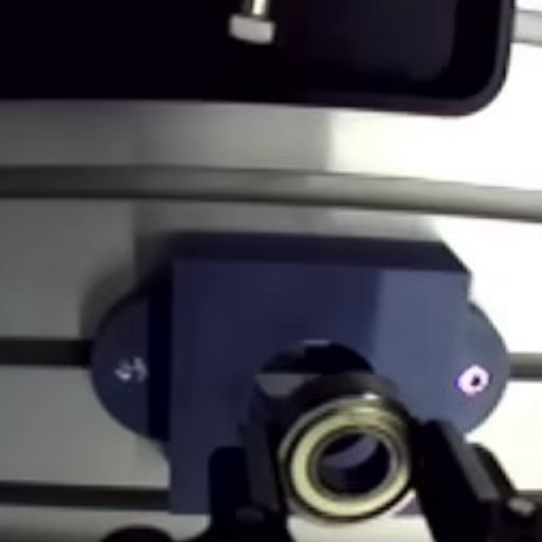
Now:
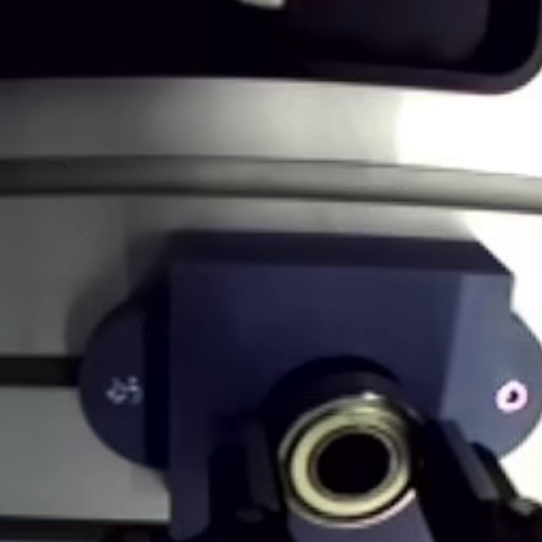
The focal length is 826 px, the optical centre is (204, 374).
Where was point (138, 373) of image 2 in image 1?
[142, 355]
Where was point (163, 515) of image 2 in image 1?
[164, 482]
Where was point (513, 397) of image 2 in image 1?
[475, 381]
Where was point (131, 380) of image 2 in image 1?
[137, 360]
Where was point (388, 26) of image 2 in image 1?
[364, 57]
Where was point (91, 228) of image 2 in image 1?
[102, 228]
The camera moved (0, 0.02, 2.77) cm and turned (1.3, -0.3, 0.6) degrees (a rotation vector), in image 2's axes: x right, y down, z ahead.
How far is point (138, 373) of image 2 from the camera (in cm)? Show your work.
In image 1: (142, 355)
Lens distortion: small
Corrected for the turn = (142, 355) rotated by (-1.3, 0.3, -0.6) degrees = (146, 374)
Disparity in x = 146 − 138 = 8 px, too small to triangulate
Estimated depth ≈ 19.4 cm
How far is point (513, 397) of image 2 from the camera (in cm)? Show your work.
In image 1: (475, 381)
Lens distortion: too large to triangulate
Estimated depth ≈ 20.1 cm
